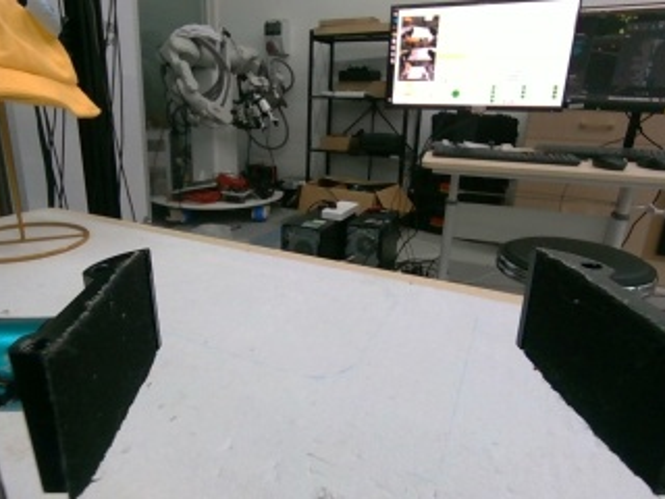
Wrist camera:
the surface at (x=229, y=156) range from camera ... 3.2 m.
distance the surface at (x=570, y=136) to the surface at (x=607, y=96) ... 0.7 m.
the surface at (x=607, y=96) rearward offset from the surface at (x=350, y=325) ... 1.2 m.
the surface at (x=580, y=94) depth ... 1.6 m.
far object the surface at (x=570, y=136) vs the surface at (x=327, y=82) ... The surface at (x=327, y=82).
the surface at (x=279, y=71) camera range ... 3.5 m.
